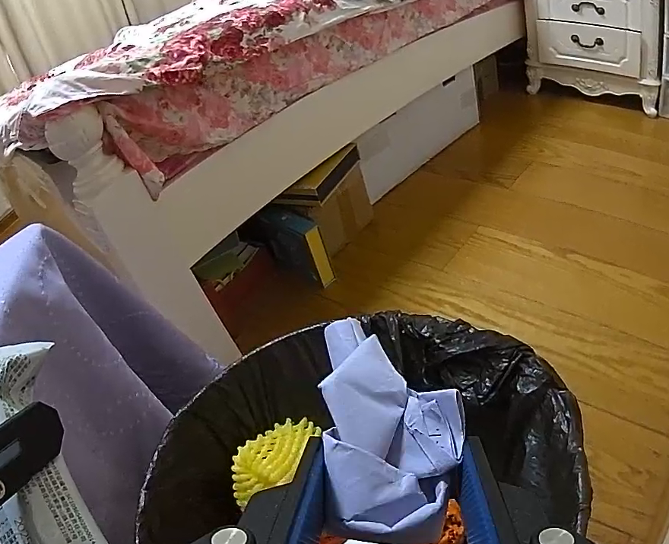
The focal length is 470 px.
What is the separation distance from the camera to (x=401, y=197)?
1286 mm

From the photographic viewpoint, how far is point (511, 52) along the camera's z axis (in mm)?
1704

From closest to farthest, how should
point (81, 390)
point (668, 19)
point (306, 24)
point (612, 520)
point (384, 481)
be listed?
point (384, 481), point (81, 390), point (612, 520), point (306, 24), point (668, 19)

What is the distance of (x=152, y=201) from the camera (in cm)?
71.3

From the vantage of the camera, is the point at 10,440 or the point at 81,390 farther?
the point at 81,390

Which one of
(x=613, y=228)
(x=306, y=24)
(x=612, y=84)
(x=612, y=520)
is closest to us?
(x=612, y=520)

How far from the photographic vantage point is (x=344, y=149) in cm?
109.3

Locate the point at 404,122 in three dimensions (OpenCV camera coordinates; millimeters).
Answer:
(182, -420, 1250)

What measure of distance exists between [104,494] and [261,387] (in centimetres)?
14.0

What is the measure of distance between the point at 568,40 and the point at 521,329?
123.5 centimetres

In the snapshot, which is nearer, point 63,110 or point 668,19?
point 63,110

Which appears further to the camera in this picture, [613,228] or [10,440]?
[613,228]

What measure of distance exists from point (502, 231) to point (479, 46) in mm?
727

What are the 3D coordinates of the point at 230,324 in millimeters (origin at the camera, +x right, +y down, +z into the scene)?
(-241, 116, 1062)

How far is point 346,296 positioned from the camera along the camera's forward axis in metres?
1.038

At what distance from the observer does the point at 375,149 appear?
47.03 inches

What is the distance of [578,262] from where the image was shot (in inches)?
36.75

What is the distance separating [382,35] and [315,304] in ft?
2.183

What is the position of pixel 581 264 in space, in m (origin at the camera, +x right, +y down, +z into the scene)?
(0.540, -0.029, 0.931)

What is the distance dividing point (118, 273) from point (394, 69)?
0.815 m

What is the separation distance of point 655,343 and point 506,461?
69.0cm

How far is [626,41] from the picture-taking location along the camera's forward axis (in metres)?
1.269

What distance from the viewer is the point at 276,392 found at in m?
0.333
